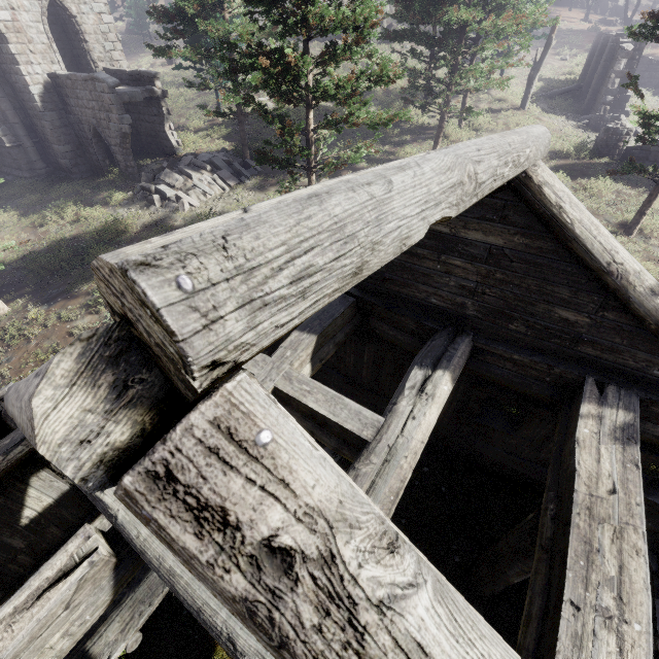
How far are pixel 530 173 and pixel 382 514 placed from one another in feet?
14.4

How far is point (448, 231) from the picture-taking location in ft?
15.9

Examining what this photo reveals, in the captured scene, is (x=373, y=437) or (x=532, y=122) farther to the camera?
(x=532, y=122)

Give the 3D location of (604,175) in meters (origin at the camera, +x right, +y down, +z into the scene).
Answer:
(14.71, -8.22, 17.59)

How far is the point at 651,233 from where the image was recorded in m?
14.4

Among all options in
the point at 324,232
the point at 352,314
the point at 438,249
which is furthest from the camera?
the point at 352,314

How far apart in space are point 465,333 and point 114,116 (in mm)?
20679

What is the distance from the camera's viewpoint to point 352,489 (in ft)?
3.11

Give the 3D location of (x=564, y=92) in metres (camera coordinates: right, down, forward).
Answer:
(20.40, -20.57, 28.56)

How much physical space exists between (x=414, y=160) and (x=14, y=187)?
2723cm

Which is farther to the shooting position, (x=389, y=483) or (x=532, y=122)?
(x=532, y=122)

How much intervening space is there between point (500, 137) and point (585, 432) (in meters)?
3.48

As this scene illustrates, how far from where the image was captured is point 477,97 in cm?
2584

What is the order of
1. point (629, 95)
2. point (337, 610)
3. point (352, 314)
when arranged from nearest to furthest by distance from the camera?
point (337, 610) < point (352, 314) < point (629, 95)

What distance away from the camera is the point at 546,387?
511cm

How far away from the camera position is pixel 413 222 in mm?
1560

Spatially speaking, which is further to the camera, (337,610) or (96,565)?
(96,565)

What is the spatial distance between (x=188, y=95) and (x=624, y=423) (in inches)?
1503

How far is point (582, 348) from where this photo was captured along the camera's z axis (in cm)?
465

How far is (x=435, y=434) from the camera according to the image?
7.79 m

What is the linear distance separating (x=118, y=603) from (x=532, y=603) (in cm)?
591

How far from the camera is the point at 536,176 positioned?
3.91 m

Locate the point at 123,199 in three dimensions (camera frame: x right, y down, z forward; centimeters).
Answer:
(-1136, -717, 1812)
